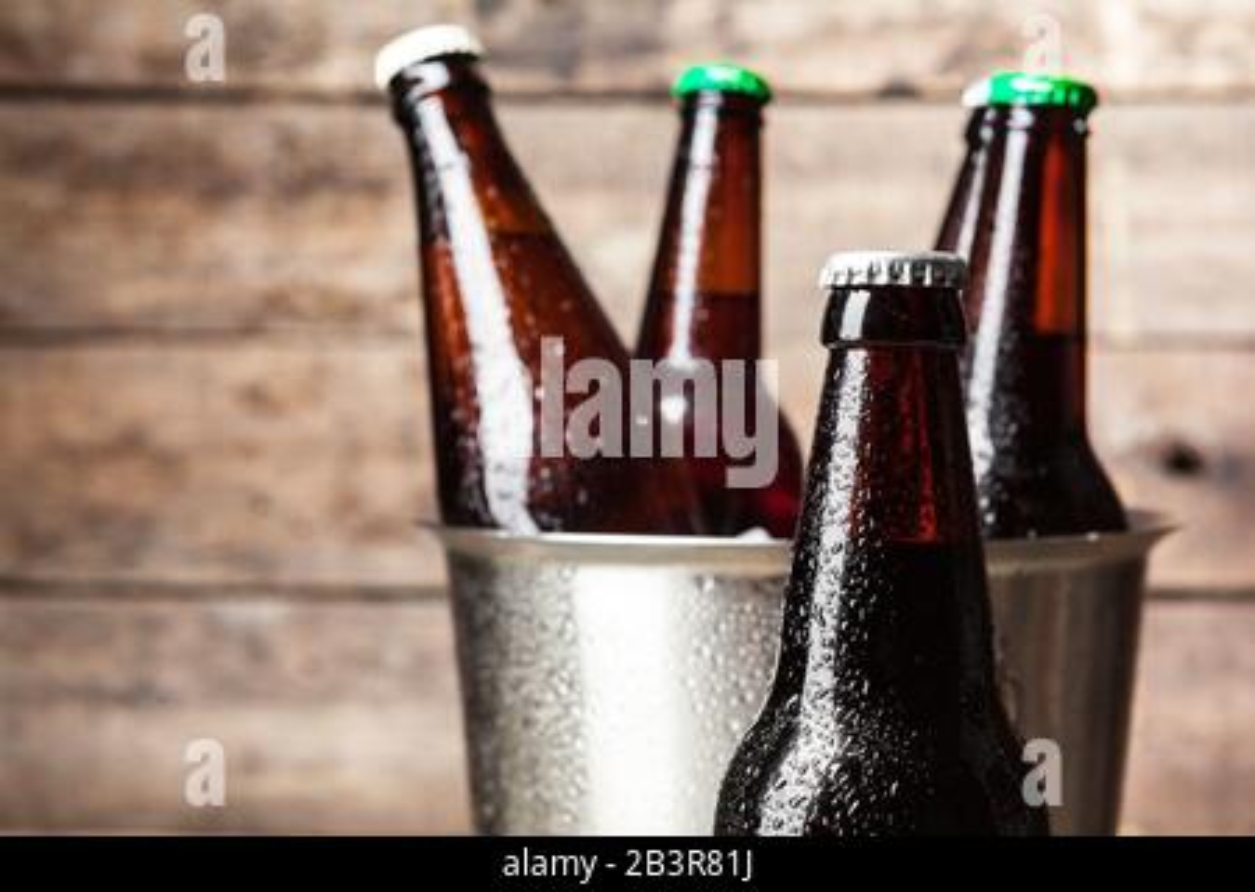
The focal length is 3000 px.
[request] Compute the real length of the white bottle cap at pixel (422, 48). A rough figure will do. Reply in plain English.
[reply] I'd guess 26mm.
[request] What is the length of the green bottle cap at pixel (1030, 93) at its widest or tallest, whichever is longer? A rough figure will do. Reply in plain English.
[reply] Approximately 34mm.
[request] Checking: how far is the bottle cap at pixel (893, 268) from my camera right now? A rough figure will do. Reply in plain English.
[reply] It's roughly 633mm from the lens.
[request] Need the bottle cap at pixel (893, 268)'s length. A rough figure will do. Reply in plain English.
[reply] Estimated 30mm.
[request] The white bottle cap at pixel (422, 48) is how far from the camera? A rough figure will do. Reply in plain English.
[reply] Estimated at 767mm.
